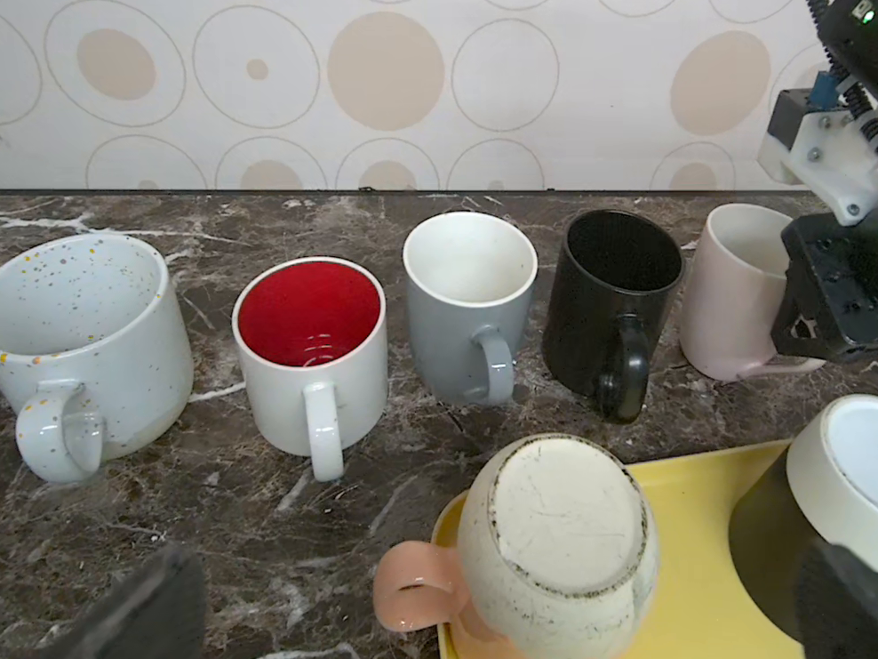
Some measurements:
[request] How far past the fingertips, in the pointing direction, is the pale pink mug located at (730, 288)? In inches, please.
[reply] 10.8 inches
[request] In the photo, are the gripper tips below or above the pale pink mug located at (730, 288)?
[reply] below
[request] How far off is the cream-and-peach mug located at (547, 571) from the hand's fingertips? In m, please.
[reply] 0.155 meters
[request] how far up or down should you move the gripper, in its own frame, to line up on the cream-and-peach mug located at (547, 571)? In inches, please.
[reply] down by 4.8 inches
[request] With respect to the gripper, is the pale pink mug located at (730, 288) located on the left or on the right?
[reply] right
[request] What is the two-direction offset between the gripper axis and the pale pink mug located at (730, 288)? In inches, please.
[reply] right by 6.1 inches and down by 4.3 inches
